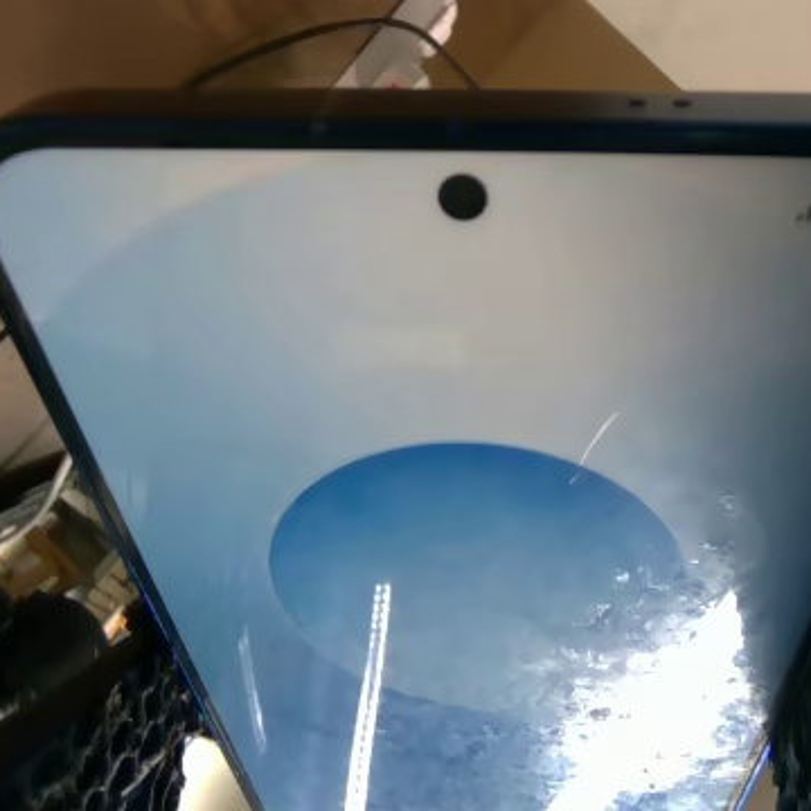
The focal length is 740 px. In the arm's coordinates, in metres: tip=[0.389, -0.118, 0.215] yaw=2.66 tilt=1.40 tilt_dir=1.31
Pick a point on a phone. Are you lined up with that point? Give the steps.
Phone: at (489, 357)
Where the gripper would land if it went straight down: (480, 665)
Offset right in the picture ≈ 0.034 m
Offset up in the picture ≈ 0.028 m
Picture right, in the arm's axes = (cos(yaw), sin(yaw)) = (cos(2.66), sin(2.66)) = (-0.886, 0.463)
Picture up, in the arm's axes = (-sin(yaw), cos(yaw)) = (-0.463, -0.886)
Move = offset right · picture right + offset up · picture up = 0.034 · (-0.886, 0.463) + 0.028 · (-0.463, -0.886) = (-0.043, -0.009) m
Target = tip + move = (0.389, -0.118) + (-0.043, -0.009) = (0.346, -0.127) m
Distance to move = √((-0.043)² + (-0.009)²) = 0.044 m
Lined up (within 0.02 m)? 0.044 ≥ 0.02, so no
